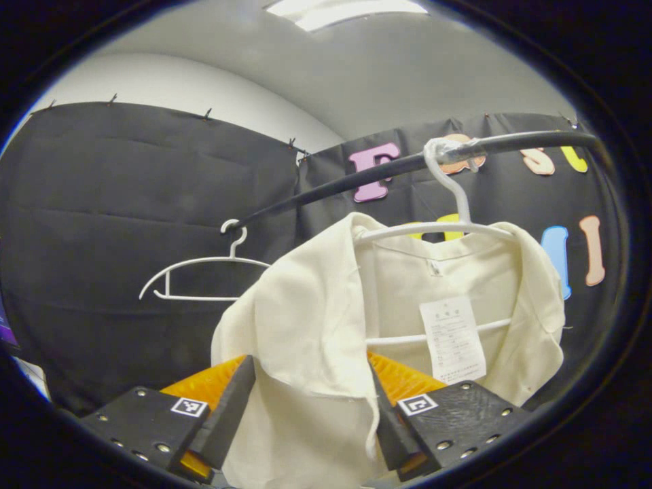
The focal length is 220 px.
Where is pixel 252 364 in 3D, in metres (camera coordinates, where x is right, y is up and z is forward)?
(-0.047, -0.092, 0.119)

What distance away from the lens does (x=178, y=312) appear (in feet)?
2.054

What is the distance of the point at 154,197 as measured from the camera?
0.611m

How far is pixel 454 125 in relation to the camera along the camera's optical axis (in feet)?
2.648

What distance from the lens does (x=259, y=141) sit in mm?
1100

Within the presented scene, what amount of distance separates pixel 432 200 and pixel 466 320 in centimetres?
78.6

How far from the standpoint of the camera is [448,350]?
139mm

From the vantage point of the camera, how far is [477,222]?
0.704 metres

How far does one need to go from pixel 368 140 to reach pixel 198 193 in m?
0.944

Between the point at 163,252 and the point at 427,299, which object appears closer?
the point at 427,299

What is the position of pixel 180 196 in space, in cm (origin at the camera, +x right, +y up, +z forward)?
(-57.4, 22.4, 70.6)

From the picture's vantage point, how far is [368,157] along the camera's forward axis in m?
1.065

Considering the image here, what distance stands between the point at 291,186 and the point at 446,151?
114.8 cm

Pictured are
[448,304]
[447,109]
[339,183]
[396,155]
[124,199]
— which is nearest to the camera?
[448,304]

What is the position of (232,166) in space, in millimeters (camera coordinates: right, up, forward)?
(-448, 445, 934)

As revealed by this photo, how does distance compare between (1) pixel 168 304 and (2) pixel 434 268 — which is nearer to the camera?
(2) pixel 434 268

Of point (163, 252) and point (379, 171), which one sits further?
point (163, 252)

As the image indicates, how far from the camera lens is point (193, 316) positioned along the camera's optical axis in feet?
2.196

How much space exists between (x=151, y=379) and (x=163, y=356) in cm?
13.7

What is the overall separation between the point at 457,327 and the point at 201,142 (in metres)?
1.148

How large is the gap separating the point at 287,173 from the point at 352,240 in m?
1.206

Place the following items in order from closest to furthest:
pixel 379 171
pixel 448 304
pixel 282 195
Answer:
pixel 448 304 → pixel 379 171 → pixel 282 195

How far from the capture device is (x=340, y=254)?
0.136 m
